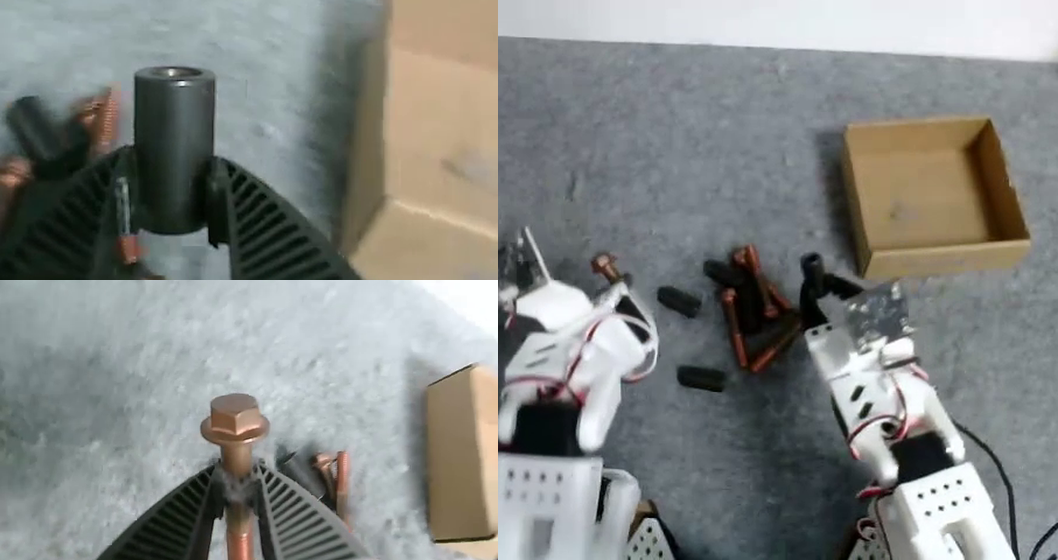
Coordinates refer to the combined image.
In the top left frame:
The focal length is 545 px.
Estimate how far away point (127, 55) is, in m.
0.278
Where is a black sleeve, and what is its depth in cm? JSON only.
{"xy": [172, 142], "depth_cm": 12.2}
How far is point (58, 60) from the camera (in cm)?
27.0
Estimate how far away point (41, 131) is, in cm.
22.1
